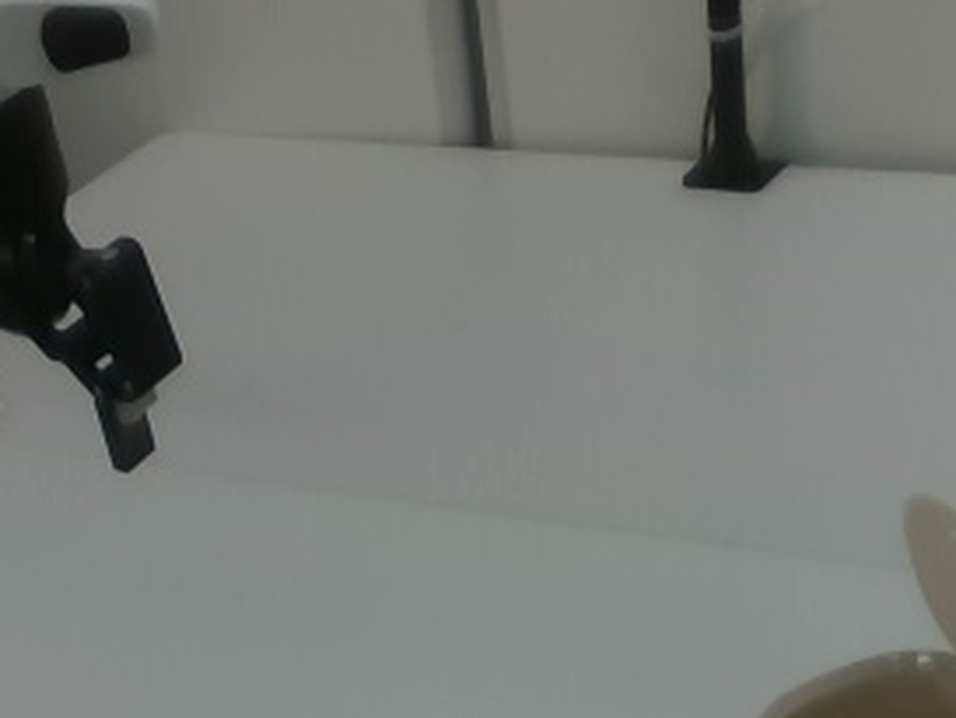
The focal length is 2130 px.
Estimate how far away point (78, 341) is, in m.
0.867
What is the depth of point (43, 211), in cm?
83.9
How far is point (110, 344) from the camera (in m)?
0.851
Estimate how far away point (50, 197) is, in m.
0.841
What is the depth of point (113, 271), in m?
0.837
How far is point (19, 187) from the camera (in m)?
0.827
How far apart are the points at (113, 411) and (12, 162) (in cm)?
11.4
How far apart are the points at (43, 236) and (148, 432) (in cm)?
9.7
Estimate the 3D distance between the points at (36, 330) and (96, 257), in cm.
4.7
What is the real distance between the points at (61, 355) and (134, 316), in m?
0.039
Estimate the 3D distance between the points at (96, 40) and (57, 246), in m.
0.090
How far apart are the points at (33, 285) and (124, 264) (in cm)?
4.2
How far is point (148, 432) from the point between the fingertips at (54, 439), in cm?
5.7
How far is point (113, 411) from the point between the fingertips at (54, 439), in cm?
5.8
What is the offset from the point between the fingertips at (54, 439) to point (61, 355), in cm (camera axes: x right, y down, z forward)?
1.5, -2.9, -6.6
